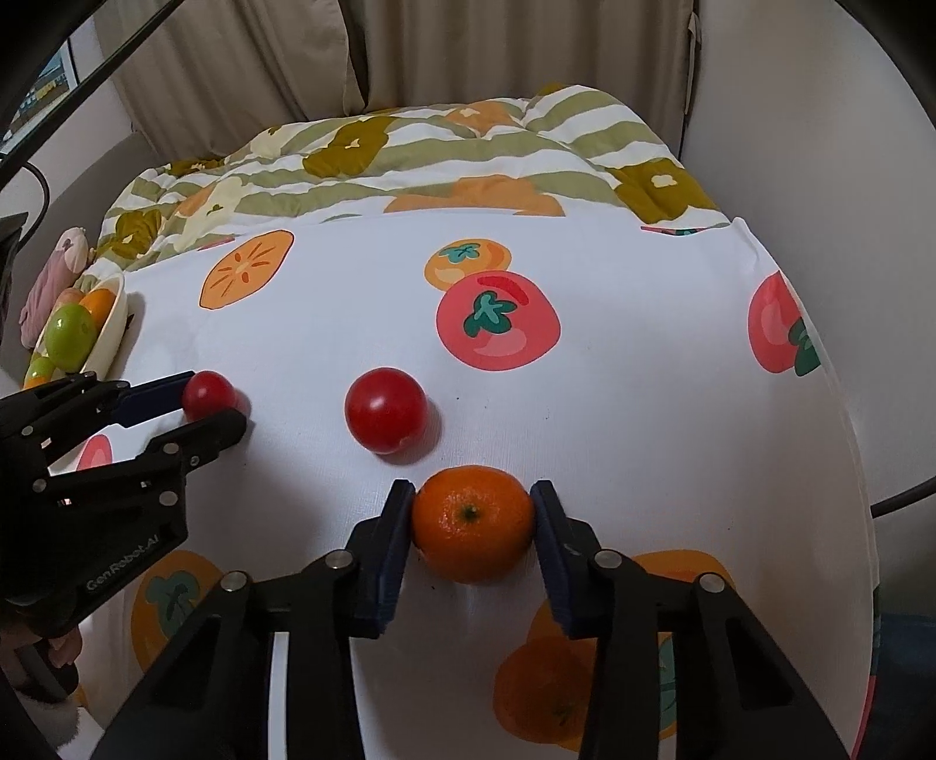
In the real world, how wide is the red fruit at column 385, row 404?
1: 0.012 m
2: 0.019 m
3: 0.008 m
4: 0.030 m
4: 0.030 m
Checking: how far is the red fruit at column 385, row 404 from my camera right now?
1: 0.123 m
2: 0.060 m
1: 0.123 m
